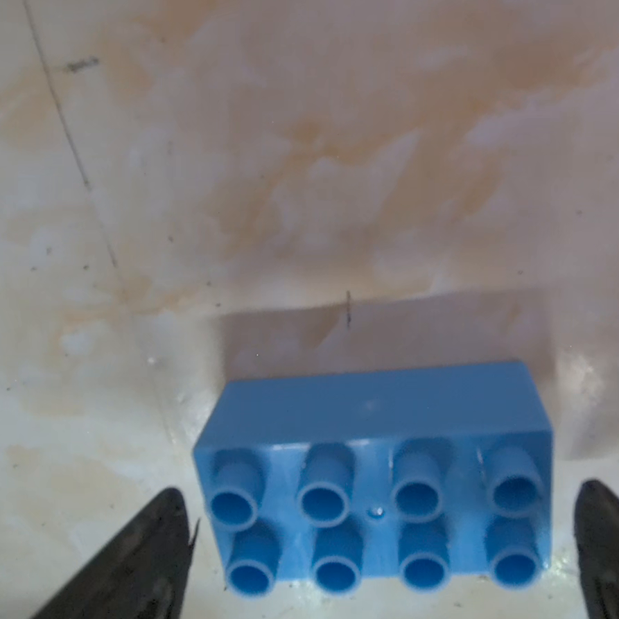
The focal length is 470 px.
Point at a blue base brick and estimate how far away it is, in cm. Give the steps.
Location: (364, 475)
Edges: (202, 486), (551, 473)
Apparent span = sqrt((551 - 202)^2 + (486 - 473)^2) = 349 px
Real span ≈ 6.1 cm
Distance = focal length * real span / apparent span = 470 * 6.1 / 349 = 8.2 cm
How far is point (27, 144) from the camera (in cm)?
8.7
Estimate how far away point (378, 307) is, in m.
0.10
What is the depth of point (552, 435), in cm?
7.9
